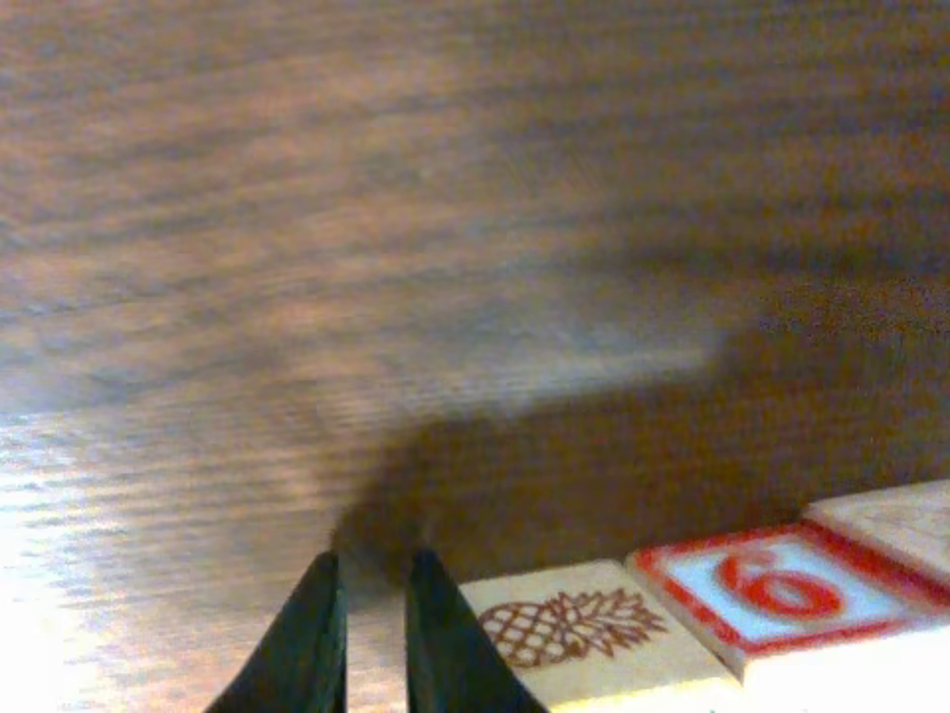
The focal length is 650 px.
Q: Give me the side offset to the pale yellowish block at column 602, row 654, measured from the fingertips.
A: 30 mm to the right.
